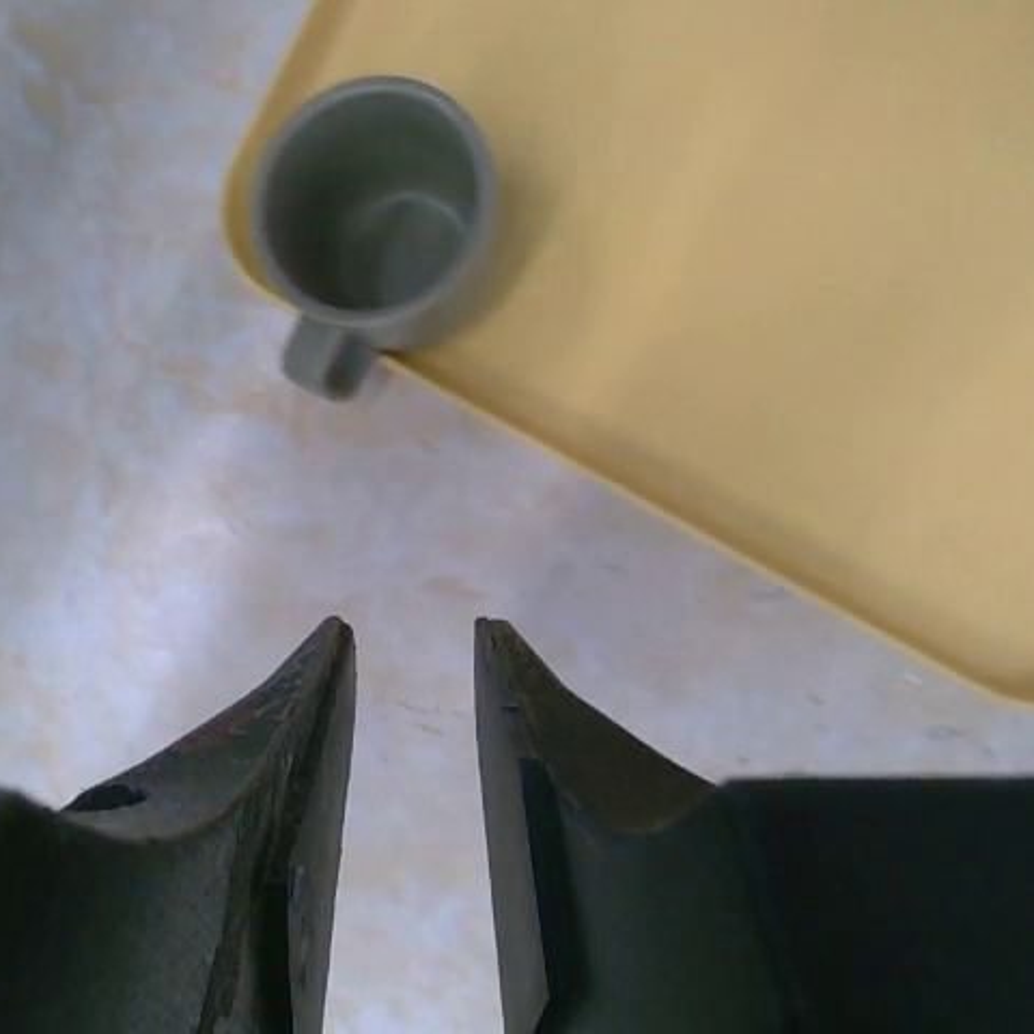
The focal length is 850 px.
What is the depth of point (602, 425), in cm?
26.0
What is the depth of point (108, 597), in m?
0.301
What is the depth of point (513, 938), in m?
0.098
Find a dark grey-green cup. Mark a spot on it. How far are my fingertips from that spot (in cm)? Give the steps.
Where the fingertips would meet: pixel (418, 639), depth ≈ 14.9 cm
Dark grey-green cup: pixel (373, 207), depth ≈ 26.6 cm
Ahead = object depth − fingertip depth = 26.6 − 14.9 = 11.7 cm
Right of the fingertips ≈ -1.7 cm
Down from the fingertips ≈ -12.0 cm
Total distance = √(ahead² + right² + down²) = √(11.7² + (-1.7)² + (-12.0)²) = 16.8 cm
